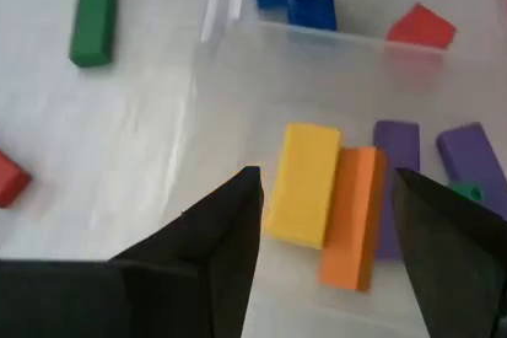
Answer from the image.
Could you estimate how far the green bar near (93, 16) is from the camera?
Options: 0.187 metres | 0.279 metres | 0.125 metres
0.279 metres
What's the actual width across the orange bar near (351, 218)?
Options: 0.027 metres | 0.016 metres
0.027 metres
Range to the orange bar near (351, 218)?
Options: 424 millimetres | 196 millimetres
196 millimetres
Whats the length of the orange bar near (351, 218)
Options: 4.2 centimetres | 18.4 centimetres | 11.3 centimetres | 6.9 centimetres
6.9 centimetres
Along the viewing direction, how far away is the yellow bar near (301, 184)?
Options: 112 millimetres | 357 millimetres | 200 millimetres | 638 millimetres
200 millimetres
